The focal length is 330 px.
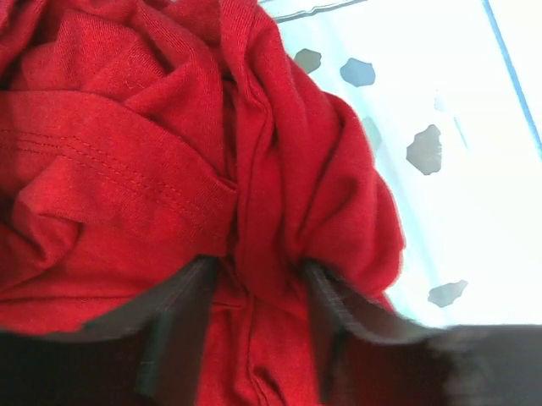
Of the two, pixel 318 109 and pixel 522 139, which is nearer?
pixel 318 109

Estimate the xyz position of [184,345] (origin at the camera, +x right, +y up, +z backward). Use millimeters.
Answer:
(-27, -42, -97)

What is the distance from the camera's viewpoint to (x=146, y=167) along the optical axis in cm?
12.8

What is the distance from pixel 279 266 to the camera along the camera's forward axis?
137 mm

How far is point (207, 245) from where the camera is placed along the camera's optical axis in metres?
0.14

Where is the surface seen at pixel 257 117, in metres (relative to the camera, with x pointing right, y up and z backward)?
(-0.007, 0.033, -0.124)

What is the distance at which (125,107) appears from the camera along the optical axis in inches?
4.94

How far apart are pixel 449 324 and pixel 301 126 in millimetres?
127

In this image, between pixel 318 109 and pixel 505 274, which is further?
pixel 505 274

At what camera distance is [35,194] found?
0.410 ft

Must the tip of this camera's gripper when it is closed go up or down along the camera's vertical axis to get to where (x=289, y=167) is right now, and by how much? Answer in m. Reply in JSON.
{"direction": "up", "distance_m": 0.039}

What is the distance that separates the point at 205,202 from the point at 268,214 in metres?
0.03

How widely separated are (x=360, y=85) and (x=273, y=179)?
0.211 ft

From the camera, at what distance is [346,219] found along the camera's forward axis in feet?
0.41

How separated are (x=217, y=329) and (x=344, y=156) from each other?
93 millimetres

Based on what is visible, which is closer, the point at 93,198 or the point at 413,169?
the point at 93,198

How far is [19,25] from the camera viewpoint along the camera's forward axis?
0.428ft

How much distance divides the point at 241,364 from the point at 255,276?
1.69 inches

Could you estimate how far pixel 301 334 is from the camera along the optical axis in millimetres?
144

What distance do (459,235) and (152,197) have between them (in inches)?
5.60

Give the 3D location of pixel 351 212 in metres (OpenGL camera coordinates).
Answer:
(0.028, -0.003, -0.124)

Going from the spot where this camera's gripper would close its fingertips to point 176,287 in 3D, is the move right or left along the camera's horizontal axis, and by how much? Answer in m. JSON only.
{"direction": "left", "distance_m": 0.023}

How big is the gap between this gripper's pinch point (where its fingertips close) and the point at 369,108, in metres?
0.09

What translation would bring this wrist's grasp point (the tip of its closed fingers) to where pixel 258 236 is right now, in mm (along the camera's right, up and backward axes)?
(1, 12, 17)

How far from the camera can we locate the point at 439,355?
0.04 metres
